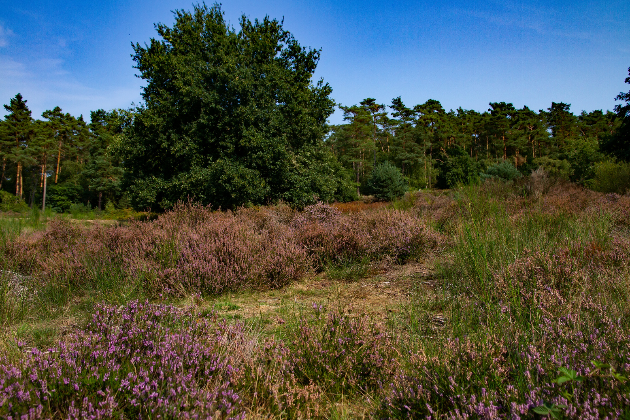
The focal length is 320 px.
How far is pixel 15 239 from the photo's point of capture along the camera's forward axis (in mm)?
5081

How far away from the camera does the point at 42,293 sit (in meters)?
3.38

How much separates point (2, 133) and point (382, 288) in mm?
56736

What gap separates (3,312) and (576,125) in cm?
6890

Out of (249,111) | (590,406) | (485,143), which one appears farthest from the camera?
(485,143)

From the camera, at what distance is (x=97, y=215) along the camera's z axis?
27.7 meters

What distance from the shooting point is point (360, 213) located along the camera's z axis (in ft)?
23.6

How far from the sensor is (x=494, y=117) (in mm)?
45421

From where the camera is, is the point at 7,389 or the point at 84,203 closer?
the point at 7,389

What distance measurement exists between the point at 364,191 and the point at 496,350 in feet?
132

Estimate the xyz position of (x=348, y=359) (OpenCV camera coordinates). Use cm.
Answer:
(20, 87, 186)

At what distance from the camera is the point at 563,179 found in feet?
33.3

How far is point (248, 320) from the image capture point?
286cm

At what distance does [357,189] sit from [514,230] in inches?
1502

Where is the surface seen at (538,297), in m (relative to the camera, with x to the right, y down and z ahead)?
(1.65, 0.64, 2.35)

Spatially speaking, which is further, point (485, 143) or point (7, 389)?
point (485, 143)

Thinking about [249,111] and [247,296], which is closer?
[247,296]

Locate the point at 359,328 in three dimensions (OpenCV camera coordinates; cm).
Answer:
(29, 78, 210)

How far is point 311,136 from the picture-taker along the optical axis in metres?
16.8

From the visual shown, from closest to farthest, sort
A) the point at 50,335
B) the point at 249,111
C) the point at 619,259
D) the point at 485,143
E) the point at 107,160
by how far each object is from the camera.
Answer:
the point at 50,335 < the point at 619,259 < the point at 249,111 < the point at 107,160 < the point at 485,143

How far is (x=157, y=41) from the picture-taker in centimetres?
1722

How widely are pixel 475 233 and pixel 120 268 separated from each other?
4.08 metres

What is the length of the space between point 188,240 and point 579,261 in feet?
15.0
